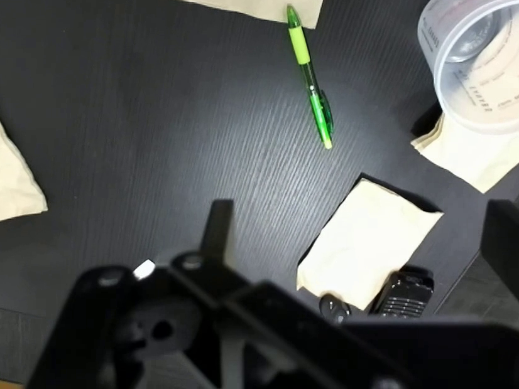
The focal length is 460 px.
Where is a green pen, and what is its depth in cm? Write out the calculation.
Pixel: (321, 111)
Edges: (289, 5), (331, 147)
Span in pixels = sqrt((331 - 289)^2 + (147 - 5)^2) = 148 px
Actual span: about 14.0 cm
Depth = focal length * actual span / span in pixels = 460 * 14.0 / 148 = 43.5 cm
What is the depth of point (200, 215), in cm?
51.0
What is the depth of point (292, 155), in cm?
46.4
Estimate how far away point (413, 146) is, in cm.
45.4
